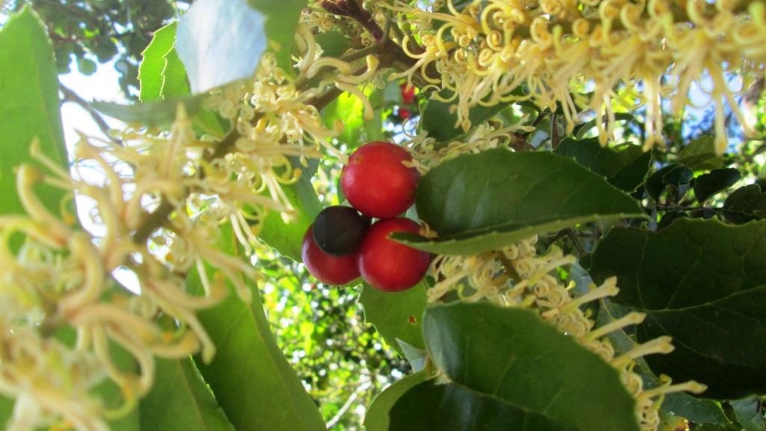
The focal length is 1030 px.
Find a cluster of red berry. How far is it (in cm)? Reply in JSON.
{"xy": [354, 231], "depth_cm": 24.3}
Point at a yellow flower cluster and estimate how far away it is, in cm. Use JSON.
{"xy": [556, 308], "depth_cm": 22.1}
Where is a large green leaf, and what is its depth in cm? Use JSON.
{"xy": [510, 201], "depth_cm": 21.7}
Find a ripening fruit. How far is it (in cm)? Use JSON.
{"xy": [379, 180], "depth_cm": 24.1}
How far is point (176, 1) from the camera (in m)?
0.546
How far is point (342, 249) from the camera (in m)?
0.243
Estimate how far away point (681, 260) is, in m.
0.238
